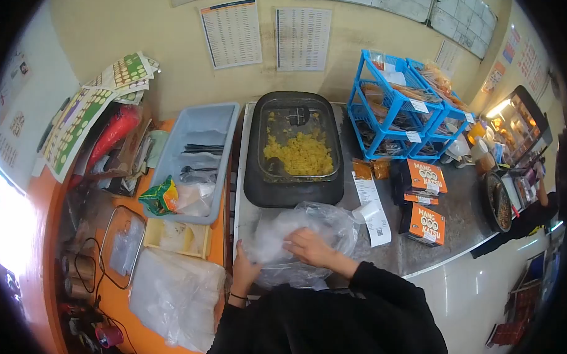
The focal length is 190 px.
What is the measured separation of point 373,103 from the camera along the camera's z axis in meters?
0.599

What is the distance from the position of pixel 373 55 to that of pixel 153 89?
973 mm

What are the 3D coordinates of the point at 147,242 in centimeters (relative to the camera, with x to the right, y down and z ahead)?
(-43.5, 21.0, 47.2)

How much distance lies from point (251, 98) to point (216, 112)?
0.217 m

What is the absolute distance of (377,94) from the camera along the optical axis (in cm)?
58.6

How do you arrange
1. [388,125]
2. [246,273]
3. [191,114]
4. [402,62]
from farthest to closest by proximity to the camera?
1. [191,114]
2. [402,62]
3. [388,125]
4. [246,273]

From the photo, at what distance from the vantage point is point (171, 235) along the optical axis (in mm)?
506

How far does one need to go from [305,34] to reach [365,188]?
62.9 centimetres

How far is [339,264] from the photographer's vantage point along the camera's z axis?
369 millimetres

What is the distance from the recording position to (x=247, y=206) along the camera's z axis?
0.600 m

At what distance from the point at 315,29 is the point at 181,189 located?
781mm

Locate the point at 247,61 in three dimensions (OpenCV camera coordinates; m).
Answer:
(-0.145, -0.478, 0.680)

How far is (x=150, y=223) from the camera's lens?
19.43 inches

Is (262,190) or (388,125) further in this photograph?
(262,190)

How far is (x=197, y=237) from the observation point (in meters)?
0.521

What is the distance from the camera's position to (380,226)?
21.80 inches

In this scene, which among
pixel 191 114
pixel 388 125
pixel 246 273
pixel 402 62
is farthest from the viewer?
pixel 191 114

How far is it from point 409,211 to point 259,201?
0.508m

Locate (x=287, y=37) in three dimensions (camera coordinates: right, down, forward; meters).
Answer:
(0.019, -0.544, 0.602)

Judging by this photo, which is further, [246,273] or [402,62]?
[402,62]

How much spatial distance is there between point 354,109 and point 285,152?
40.9cm

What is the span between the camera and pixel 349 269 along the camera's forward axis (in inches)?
14.24

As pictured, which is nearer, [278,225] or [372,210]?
[278,225]
